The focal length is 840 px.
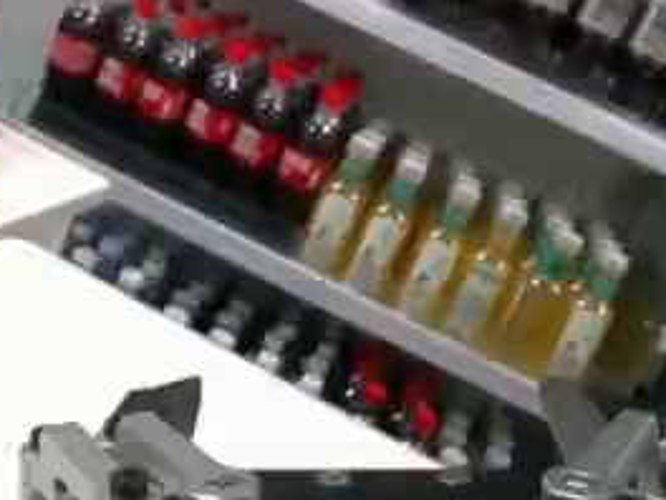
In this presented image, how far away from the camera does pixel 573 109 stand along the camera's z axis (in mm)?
1061

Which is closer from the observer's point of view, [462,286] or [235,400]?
[235,400]

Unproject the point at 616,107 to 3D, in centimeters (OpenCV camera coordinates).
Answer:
(37.4, -18.8, 108.7)

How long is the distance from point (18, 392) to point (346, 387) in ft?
2.509

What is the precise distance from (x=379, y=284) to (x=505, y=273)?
0.169 m

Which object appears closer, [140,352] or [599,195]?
[140,352]

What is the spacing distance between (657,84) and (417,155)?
1.091 feet

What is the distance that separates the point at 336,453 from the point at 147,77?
704 mm

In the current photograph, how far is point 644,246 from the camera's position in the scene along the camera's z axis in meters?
1.149

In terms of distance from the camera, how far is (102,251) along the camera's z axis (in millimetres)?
1244

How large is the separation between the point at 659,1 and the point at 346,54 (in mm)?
500

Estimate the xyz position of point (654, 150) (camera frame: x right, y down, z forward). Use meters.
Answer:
(0.412, -0.129, 1.062)

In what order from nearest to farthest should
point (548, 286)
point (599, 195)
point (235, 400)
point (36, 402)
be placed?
point (36, 402) < point (235, 400) < point (548, 286) < point (599, 195)

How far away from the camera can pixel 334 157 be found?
113.3cm

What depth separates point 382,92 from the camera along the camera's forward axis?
136.3 centimetres

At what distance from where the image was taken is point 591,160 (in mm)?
1333

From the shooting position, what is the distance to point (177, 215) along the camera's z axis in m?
1.126

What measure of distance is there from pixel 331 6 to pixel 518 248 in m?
0.413

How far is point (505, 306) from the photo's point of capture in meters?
1.136

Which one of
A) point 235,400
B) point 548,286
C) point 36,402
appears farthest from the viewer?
point 548,286

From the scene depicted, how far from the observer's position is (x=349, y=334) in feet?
4.319

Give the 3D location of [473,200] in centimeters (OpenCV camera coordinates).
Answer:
(18.8, -6.7, 111.8)

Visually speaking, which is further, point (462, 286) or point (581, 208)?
point (581, 208)
